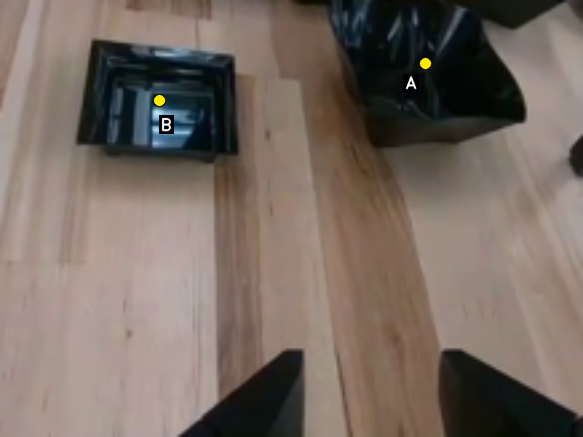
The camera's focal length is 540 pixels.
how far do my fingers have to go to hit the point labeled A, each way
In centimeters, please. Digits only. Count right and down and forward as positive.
4.1, -6.2, 21.8
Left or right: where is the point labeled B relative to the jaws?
left
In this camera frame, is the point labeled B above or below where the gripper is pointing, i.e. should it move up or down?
up
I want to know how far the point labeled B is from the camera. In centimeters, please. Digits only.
23.5
